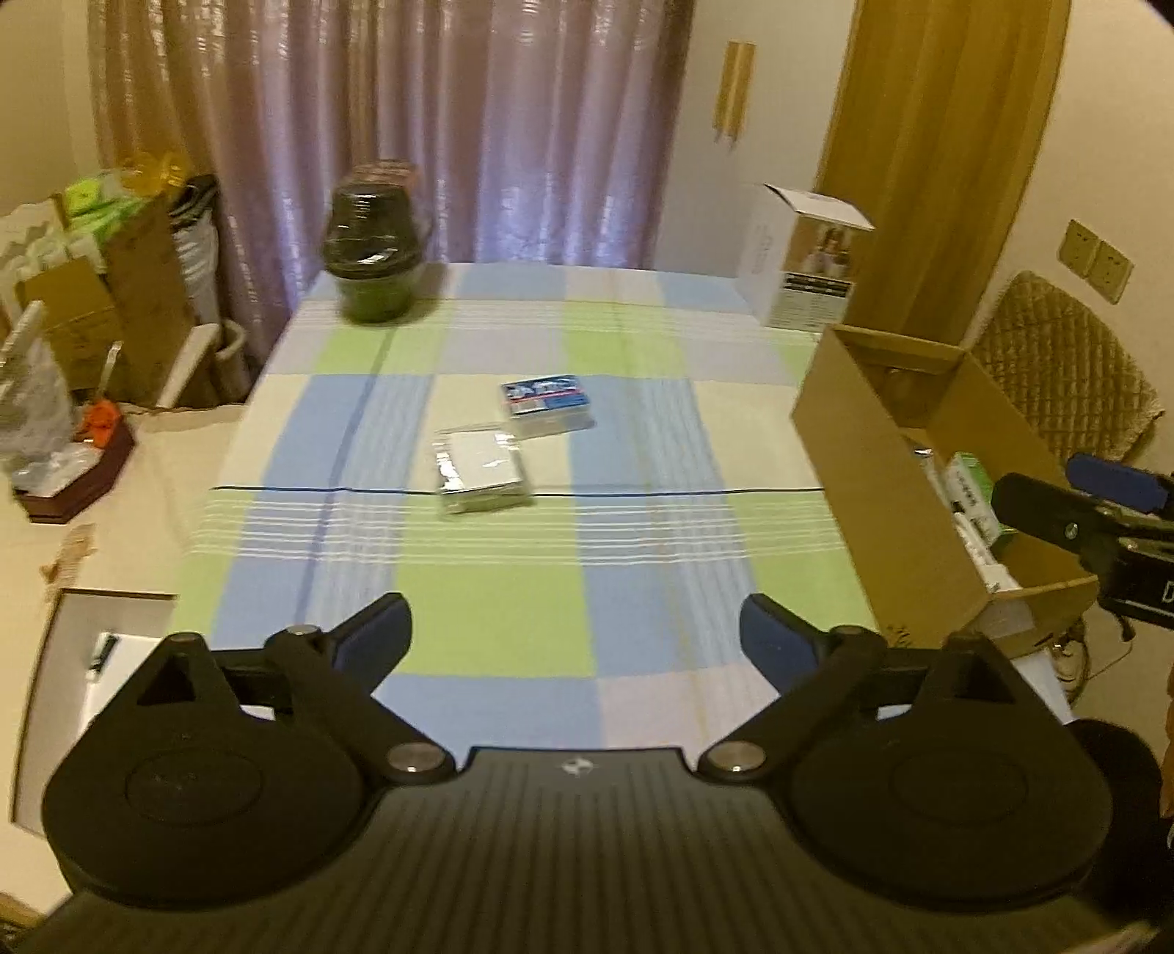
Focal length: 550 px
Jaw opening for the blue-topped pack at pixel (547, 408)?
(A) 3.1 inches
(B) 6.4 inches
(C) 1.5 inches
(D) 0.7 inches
A

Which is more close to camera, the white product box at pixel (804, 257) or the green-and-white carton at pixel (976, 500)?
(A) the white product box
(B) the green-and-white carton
B

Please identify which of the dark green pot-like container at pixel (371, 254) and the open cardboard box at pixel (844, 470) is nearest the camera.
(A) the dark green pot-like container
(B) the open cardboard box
B

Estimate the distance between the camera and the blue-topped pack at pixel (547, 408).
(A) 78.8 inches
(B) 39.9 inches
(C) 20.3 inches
C

